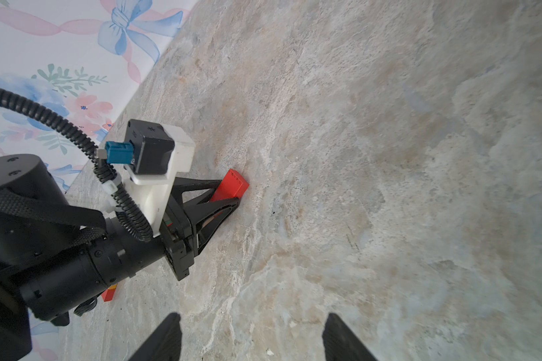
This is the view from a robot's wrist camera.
Seen from the wrist camera, the red end block at pixel <232, 188> is offset from the fingertips by 31 mm left.
In the pointing direction, the distance still to close between the jaws and the red end block at pixel <232, 188> is 198 mm.
